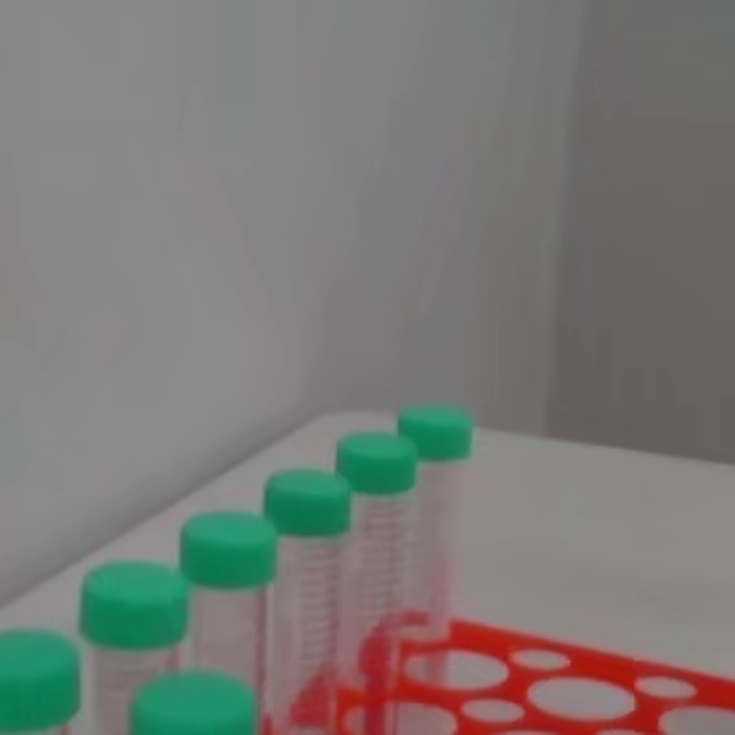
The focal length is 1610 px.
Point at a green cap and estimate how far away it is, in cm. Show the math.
Pixel: (189, 720)
Opposite edges: (131, 727), (256, 727)
Span in pixels = 256 − 131 = 125 px
Physical span ≈ 2.0 cm
Depth = focal length × physical span / span in pixels = 1610 × 2.0 / 125 = 25.8 cm
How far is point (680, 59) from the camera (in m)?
1.140
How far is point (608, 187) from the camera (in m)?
1.182
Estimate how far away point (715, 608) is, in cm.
61.5
